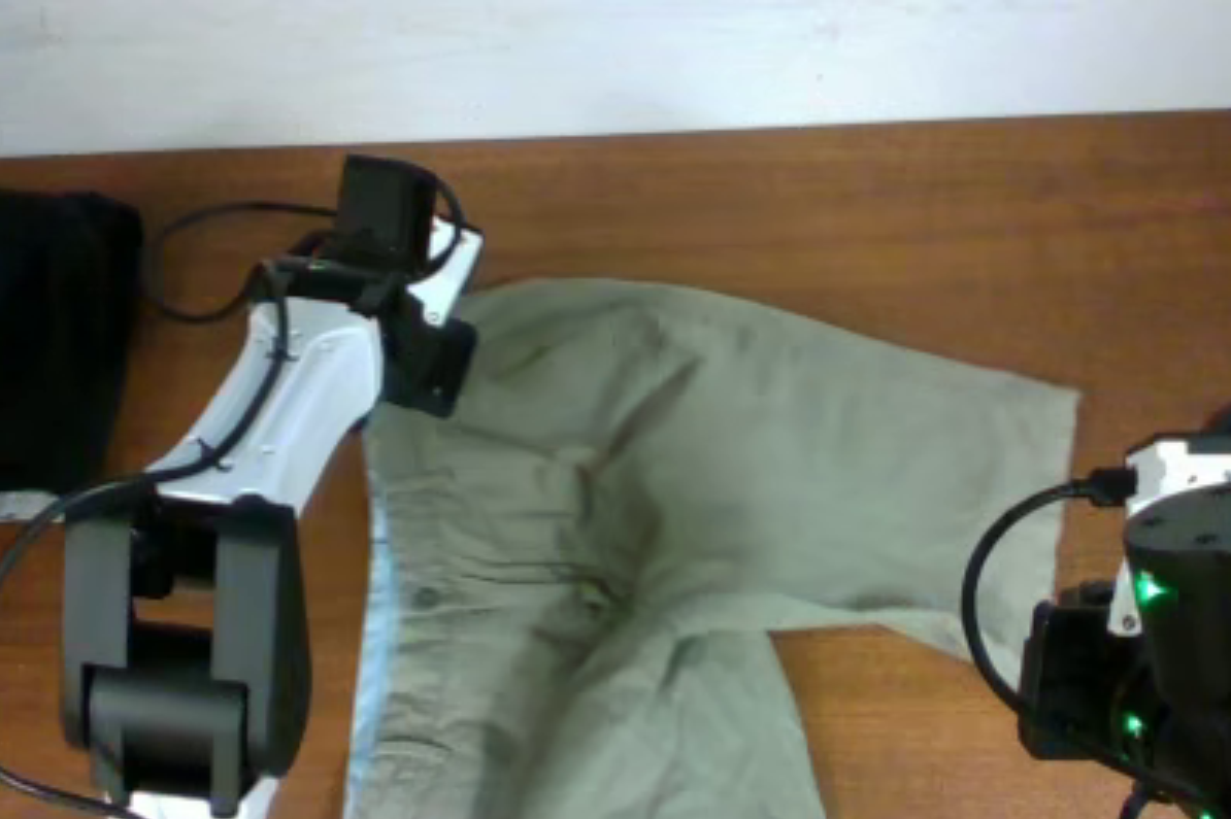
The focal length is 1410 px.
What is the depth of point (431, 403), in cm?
93.2
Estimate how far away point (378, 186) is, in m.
0.805
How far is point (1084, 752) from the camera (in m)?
0.569
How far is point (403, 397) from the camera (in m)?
0.932
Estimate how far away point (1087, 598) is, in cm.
57.6
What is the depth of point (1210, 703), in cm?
45.4
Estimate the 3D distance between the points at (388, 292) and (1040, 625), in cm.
38.8
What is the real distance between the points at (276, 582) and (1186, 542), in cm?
34.6
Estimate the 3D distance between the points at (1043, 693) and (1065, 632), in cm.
2.7
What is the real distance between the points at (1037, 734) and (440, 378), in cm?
50.0
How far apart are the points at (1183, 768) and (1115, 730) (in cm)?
5.8
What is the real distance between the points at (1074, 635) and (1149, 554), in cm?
11.1
